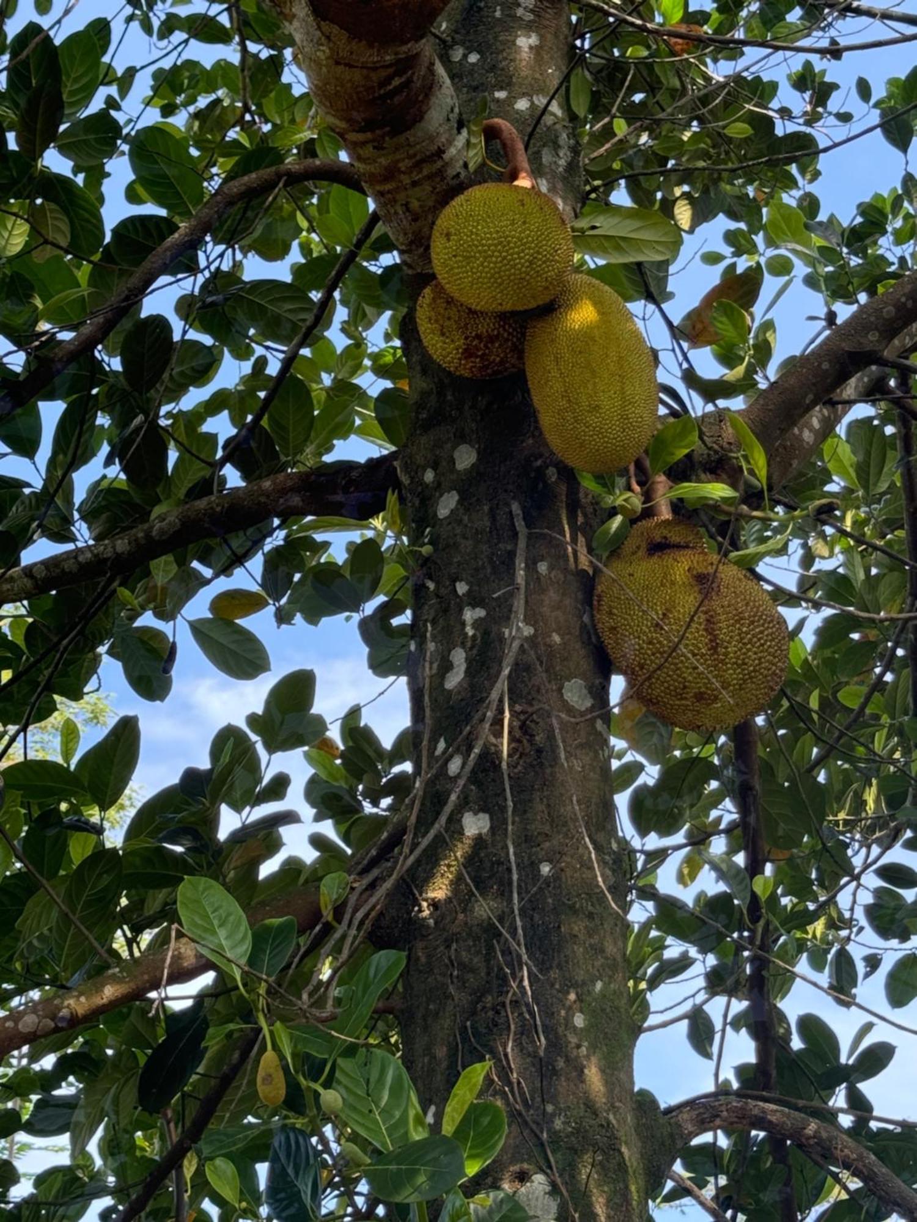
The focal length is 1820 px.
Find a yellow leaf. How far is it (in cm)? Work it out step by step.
Pixel: (720, 292)
Opposite edges: (686, 337), (760, 267)
Size in pixels = √((760 - 686)² + (337 - 267)²) = 102 px
Physical size ≈ 18.8 cm
Distance from the camera = focal length · physical size / size in pixels = 1820 · 18.8 / 102 = 335.5 cm
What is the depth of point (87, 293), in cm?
320.0
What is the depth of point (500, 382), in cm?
279.2
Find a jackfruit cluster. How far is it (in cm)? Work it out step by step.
Pixel: (551, 341)
Opposite edges: (449, 204), (637, 453)
Size in pixels = √((637 - 449)² + (453 - 204)²) = 312 px
Physical size ≈ 45.5 cm
Distance from the camera = focal length · physical size / size in pixels = 1820 · 45.5 / 312 = 265.4 cm
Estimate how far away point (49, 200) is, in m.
3.11
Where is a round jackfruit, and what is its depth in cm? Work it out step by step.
Pixel: (688, 628)
Opposite edges: (625, 540), (752, 711)
Size in pixels = √((752 - 625)² + (711 - 540)²) = 213 px
Physical size ≈ 31.4 cm
Distance from the camera = focal length · physical size / size in pixels = 1820 · 31.4 / 213 = 268.3 cm
